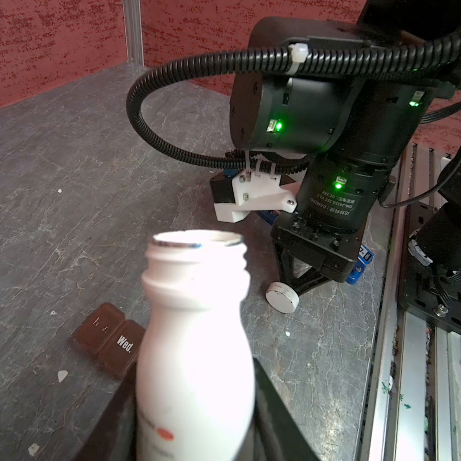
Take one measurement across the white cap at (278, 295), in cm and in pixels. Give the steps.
Physical size ≈ 3.4 cm
Edges: (267, 288), (296, 307)
Apparent size = √((296 - 267)² + (307 - 288)²) = 35 px
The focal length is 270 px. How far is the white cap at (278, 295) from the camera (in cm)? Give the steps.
Depth = focal length × physical size / apparent size = 270 × 3.4 / 35 = 26.2 cm
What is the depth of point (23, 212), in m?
0.356
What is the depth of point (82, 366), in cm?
23.9
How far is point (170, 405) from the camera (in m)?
0.063
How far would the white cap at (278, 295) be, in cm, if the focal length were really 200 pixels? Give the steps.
Depth = focal length × physical size / apparent size = 200 × 3.4 / 35 = 19.4 cm
